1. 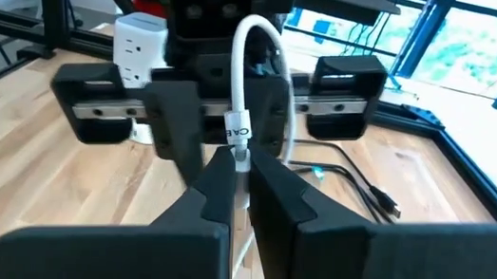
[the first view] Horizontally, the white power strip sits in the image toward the left.
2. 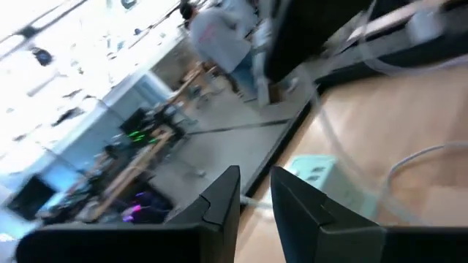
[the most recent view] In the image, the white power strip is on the right.
